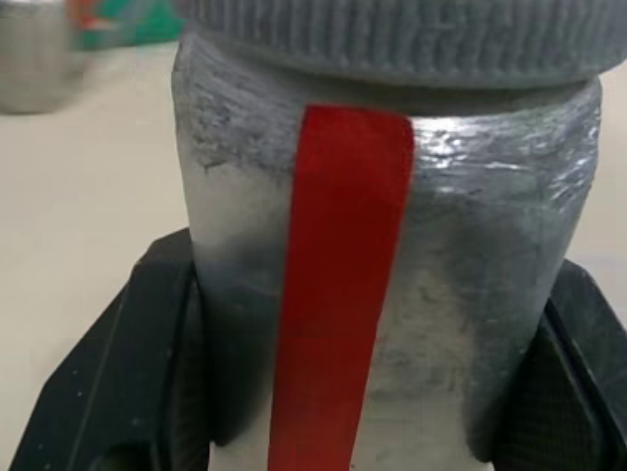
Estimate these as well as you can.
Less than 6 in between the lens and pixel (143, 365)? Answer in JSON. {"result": true}
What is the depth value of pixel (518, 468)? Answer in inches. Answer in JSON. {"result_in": 3.1}
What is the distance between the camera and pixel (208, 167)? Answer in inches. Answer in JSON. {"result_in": 2.5}
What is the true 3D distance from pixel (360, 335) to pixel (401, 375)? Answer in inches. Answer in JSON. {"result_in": 0.3}
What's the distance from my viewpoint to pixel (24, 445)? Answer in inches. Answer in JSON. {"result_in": 2.4}
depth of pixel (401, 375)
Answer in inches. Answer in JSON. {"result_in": 2.6}
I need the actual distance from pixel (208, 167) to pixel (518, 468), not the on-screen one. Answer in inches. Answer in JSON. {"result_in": 2.0}
